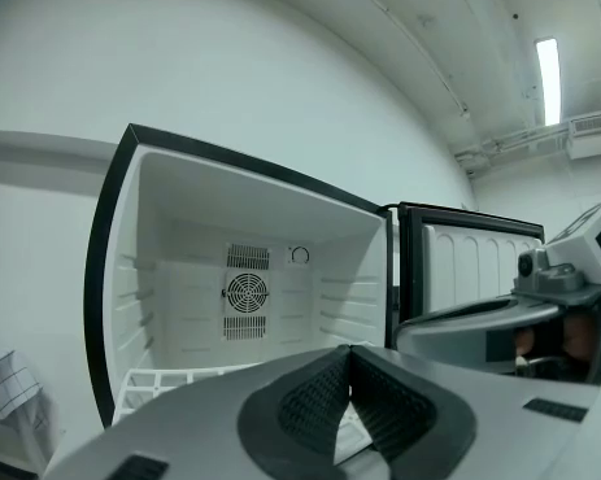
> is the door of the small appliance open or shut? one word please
open
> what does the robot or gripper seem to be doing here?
it seems to be reaching toward a small appliance to put something in or take something out.
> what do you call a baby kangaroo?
a joey
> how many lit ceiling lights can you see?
just one
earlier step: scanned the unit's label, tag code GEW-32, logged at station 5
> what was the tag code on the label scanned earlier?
it was GEW-32
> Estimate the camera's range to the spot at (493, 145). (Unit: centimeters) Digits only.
185
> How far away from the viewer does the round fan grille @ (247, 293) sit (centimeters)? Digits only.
40
